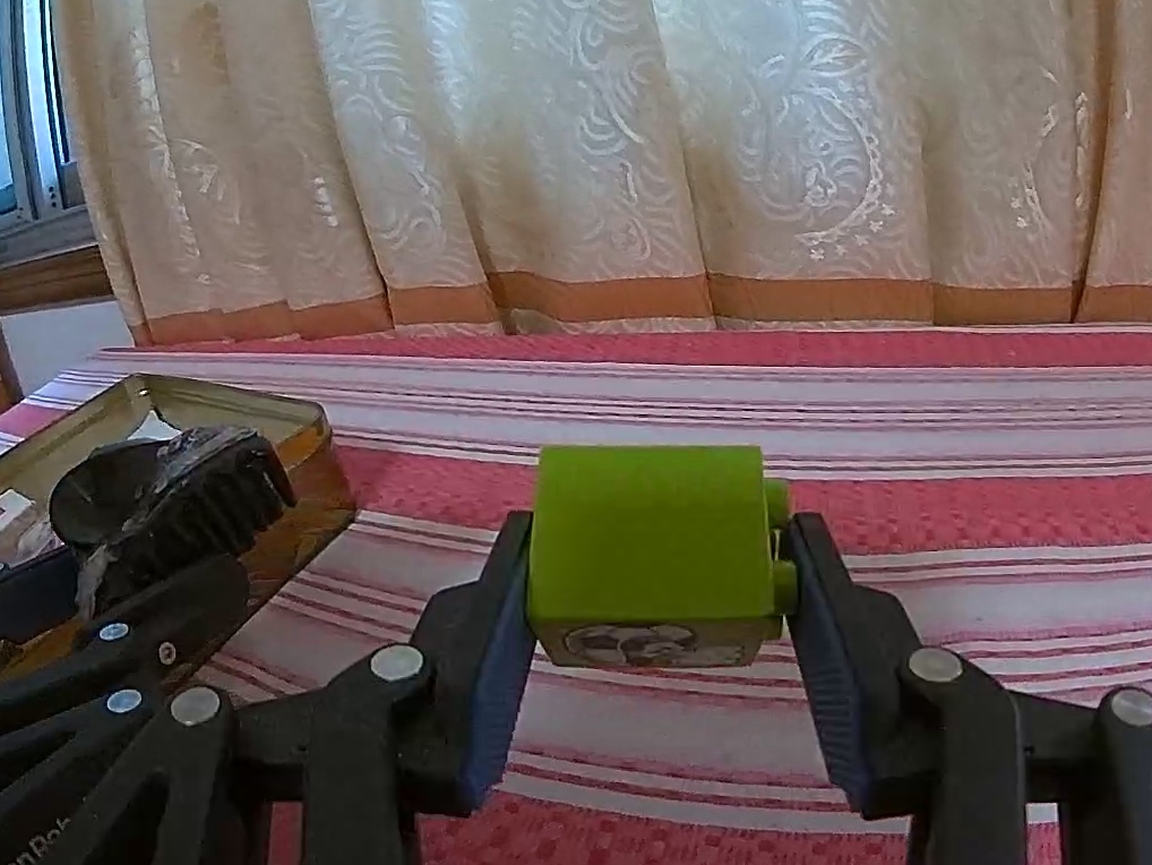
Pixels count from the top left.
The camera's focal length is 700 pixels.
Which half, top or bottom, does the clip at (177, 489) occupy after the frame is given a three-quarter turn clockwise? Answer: bottom
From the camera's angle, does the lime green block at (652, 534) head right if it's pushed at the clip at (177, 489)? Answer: no
